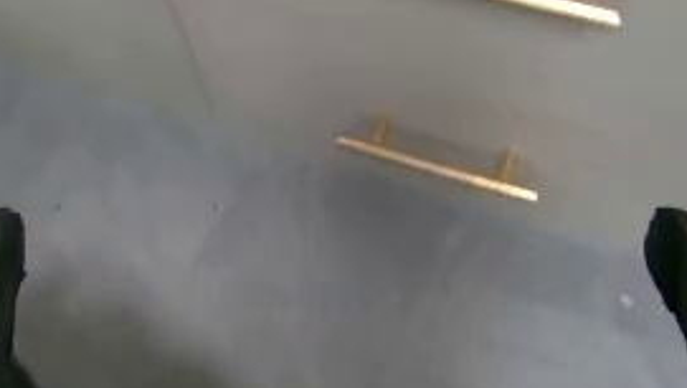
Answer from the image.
Prompt: Pixel x=378, y=13 closer than 30 centimeters to the lens? Reply YES or NO.
Response: NO

Prompt: Do you think pixel x=115, y=224 or pixel x=267, y=21 is closer to the camera?
Response: pixel x=267, y=21

Prompt: Given pixel x=366, y=135 and pixel x=419, y=209, return the one farther from the camera.
Response: pixel x=419, y=209

Prompt: is the camera less than 60 centimeters away from pixel x=122, y=244
Reply YES or NO.
Response: NO

